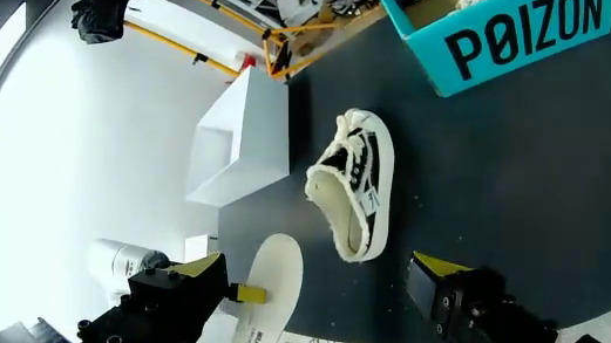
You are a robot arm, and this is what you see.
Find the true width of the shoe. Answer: 13.5 cm.
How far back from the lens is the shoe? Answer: 33.6 cm.
